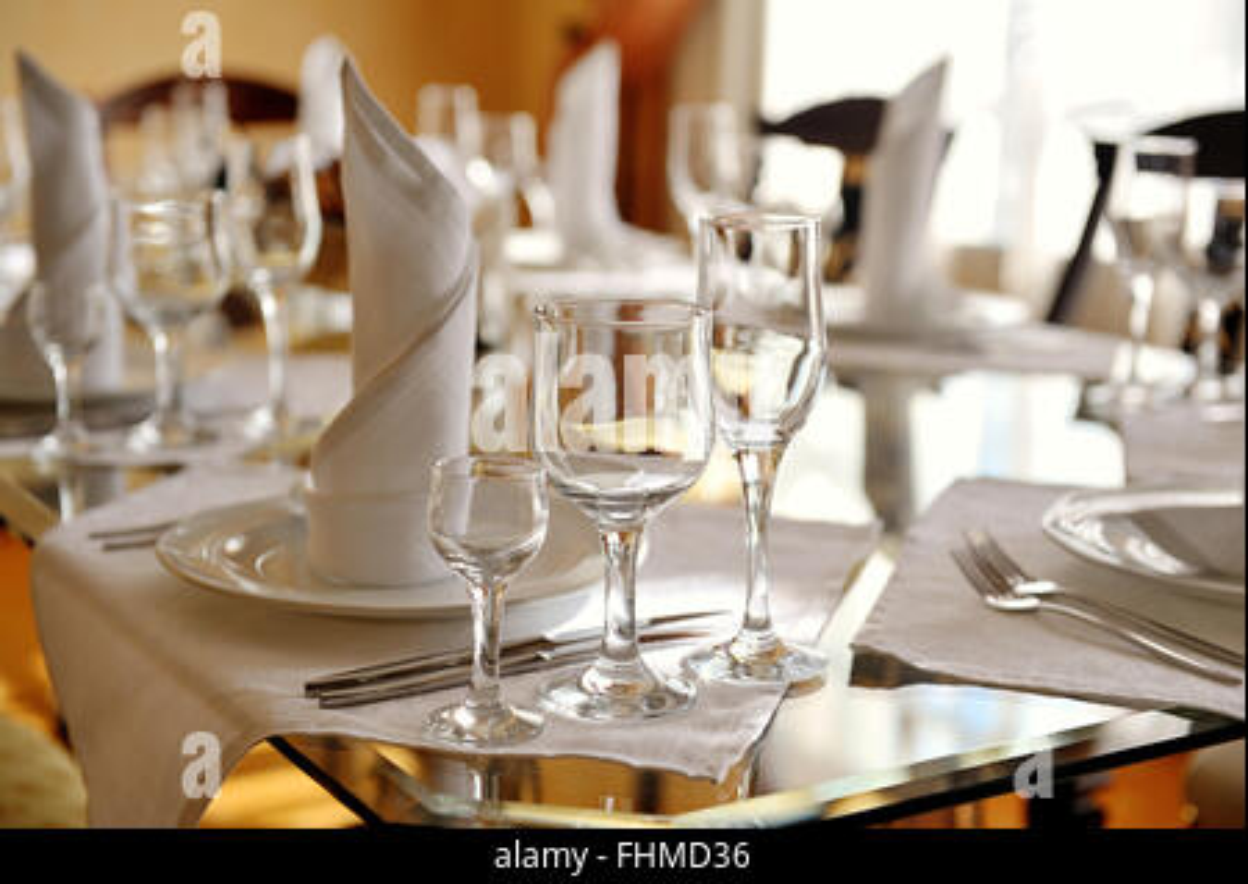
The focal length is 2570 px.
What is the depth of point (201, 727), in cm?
103.9
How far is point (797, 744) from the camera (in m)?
1.003
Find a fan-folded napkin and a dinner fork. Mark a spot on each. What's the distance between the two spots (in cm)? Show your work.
Fan-folded napkin: pixel (395, 353), depth ~ 115.4 cm
Dinner fork: pixel (1094, 605), depth ~ 114.6 cm
Gap across the image ~ 33.2 cm
Depth gap = 115.4 - 114.6 = 0.8 cm
Straight-line distance = sqrt(gap across the image**2 + depth gap**2) = sqrt(33.2**2 + 0.8**2) = 33.2 cm
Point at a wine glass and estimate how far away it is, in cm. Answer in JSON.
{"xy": [764, 405], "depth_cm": 106.9}
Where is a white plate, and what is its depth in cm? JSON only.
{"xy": [289, 577], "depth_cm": 116.0}
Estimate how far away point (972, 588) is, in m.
1.185
